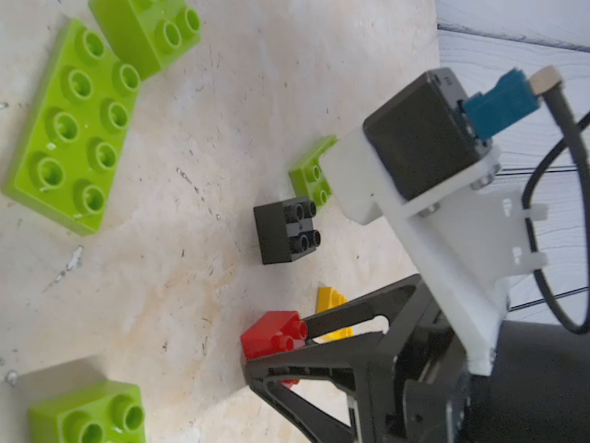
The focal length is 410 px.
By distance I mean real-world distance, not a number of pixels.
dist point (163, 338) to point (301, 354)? ~2.3 inches.
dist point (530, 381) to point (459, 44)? ~25.4 inches.
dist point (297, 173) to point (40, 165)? ~6.9 inches.
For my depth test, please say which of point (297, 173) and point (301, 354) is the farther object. Point (297, 173).
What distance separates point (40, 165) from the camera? ~4.4 inches.
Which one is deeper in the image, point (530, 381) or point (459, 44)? Point (459, 44).
